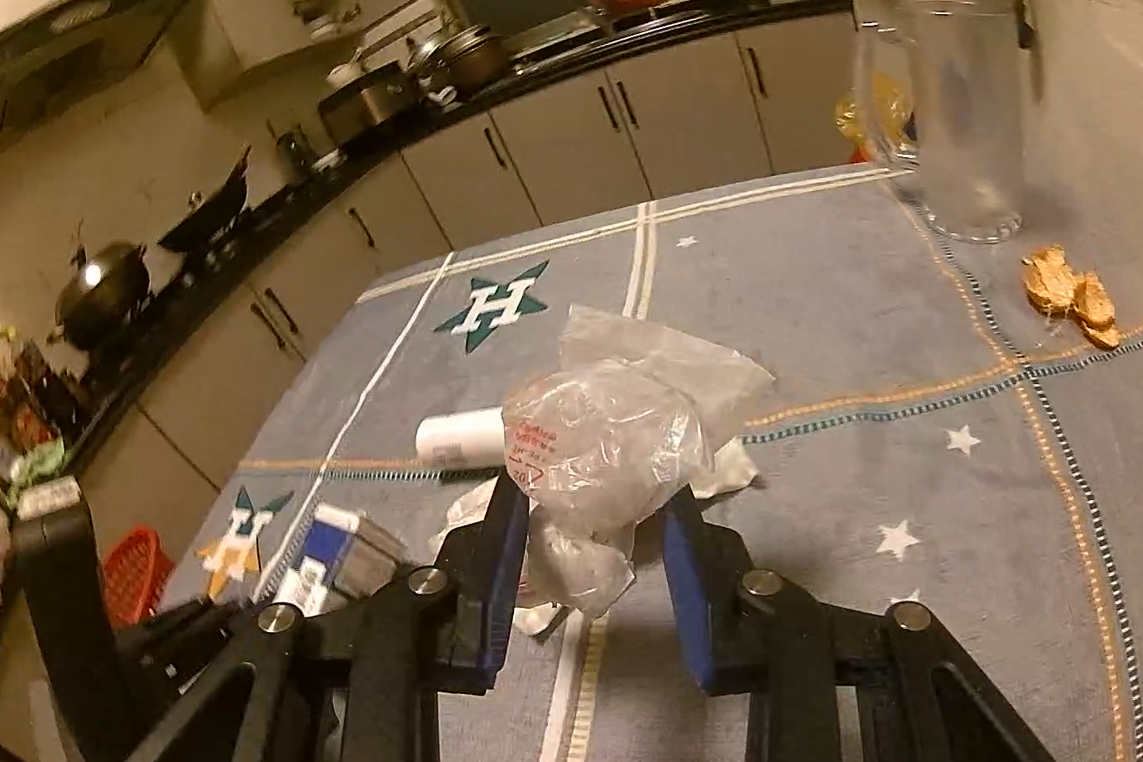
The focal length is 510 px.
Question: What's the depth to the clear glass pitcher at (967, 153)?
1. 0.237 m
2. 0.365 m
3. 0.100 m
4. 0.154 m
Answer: 1. 0.237 m

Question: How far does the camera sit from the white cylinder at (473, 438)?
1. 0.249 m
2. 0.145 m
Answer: 1. 0.249 m

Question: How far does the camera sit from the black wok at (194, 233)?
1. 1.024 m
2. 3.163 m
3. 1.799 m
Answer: 1. 1.024 m

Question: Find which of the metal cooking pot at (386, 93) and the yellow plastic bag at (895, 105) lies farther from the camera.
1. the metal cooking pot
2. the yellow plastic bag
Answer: 1. the metal cooking pot

